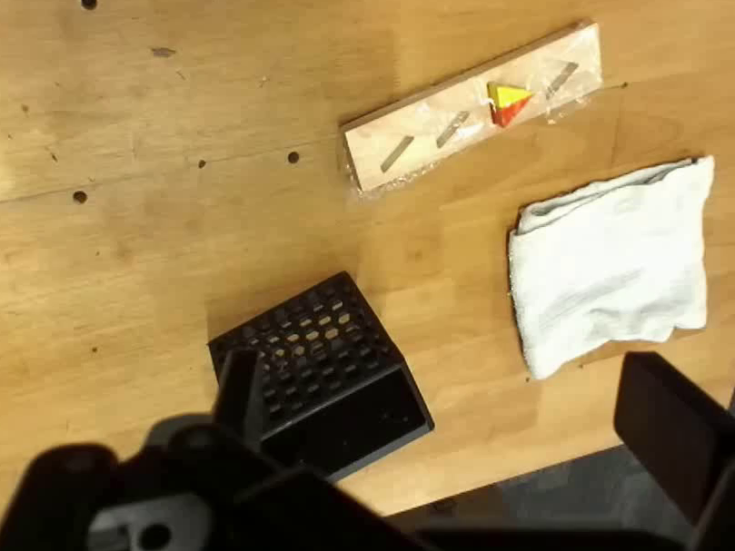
[request] Measure how far point (91,428) and the black box at (313,346) are from each other.
[reply] 224 mm
[request] what is distance of the black box at (313,346) to the camera
[reply] 503 mm
[request] What depth does the camera see the pale wooden strip at (404,123) at?
[reply] 509 mm
[request] Which is closer to where the photo was taken from, the towel at (612,269) or point (91,428)?
[reply] Point (91,428)
[request] Can you tell how far point (681,454) is from the camera?
[reply] 138 mm
[request] which of point (556,57) and point (173,21) does the camera see from farther away
[reply] Point (556,57)
